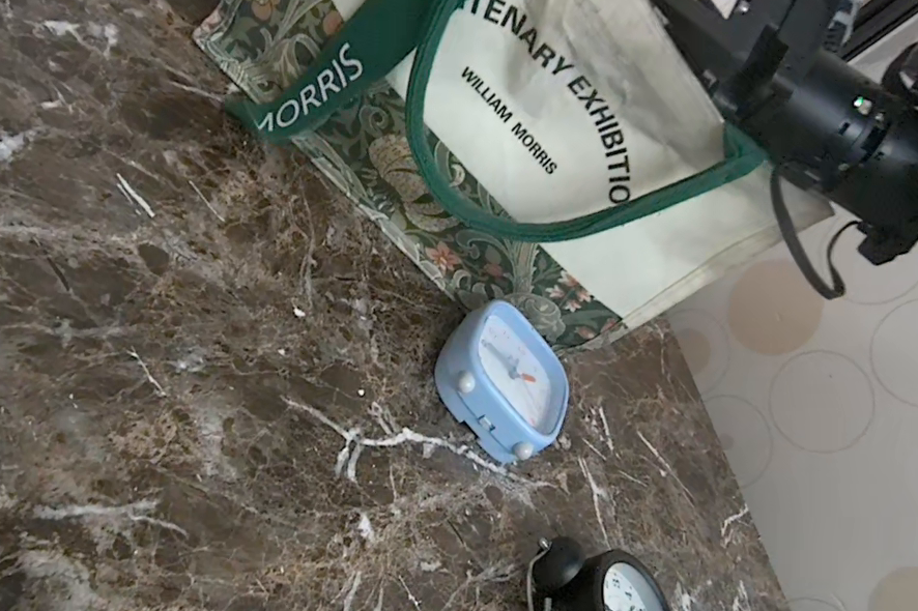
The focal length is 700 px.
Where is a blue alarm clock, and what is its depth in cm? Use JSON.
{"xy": [498, 375], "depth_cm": 46.5}
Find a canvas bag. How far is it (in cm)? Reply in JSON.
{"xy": [561, 103], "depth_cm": 37.8}
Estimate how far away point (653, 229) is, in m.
0.435
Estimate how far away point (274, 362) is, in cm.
37.4
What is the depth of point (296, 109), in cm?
42.8
